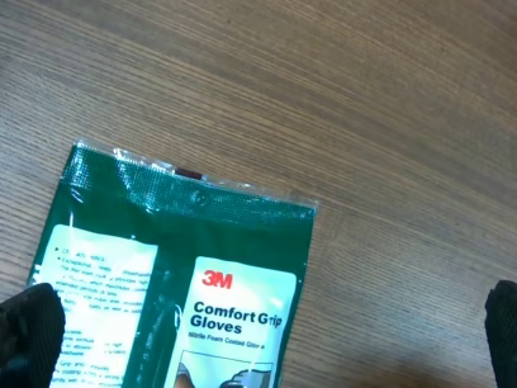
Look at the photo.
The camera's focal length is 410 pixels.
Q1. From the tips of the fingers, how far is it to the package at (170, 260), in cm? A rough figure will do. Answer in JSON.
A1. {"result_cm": 13}

